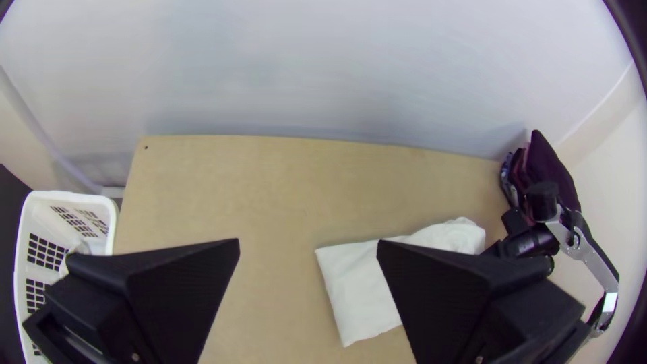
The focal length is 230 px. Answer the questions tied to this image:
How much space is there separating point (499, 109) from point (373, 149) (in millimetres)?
388

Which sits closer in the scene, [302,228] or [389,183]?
[302,228]

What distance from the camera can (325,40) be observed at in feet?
0.998

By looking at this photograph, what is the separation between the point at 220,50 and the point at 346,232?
0.356 m

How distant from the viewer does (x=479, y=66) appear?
32.4cm

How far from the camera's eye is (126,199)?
0.324 m

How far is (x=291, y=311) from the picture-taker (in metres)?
0.305

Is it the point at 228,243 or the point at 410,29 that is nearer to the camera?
the point at 228,243

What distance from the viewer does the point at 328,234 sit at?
0.367 meters

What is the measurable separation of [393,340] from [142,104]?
2.076 ft

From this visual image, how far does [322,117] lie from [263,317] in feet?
1.242

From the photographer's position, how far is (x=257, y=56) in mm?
321

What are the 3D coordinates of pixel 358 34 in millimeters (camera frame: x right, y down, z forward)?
(79, -232, 295)

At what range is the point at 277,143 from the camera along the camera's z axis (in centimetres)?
42.5

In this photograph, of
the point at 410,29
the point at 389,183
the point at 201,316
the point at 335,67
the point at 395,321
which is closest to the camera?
the point at 201,316

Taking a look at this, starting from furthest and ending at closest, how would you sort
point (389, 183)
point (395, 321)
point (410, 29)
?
point (389, 183)
point (395, 321)
point (410, 29)

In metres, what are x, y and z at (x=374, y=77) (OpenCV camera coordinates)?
(0.120, -0.196, 0.373)

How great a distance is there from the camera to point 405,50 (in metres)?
0.318

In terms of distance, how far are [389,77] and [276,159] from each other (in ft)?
0.840

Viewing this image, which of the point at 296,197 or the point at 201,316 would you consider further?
the point at 296,197

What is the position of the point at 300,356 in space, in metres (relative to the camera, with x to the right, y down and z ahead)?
(-0.010, 0.250, 0.276)

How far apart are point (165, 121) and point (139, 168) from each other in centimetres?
12.2

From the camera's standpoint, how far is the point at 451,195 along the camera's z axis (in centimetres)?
44.9
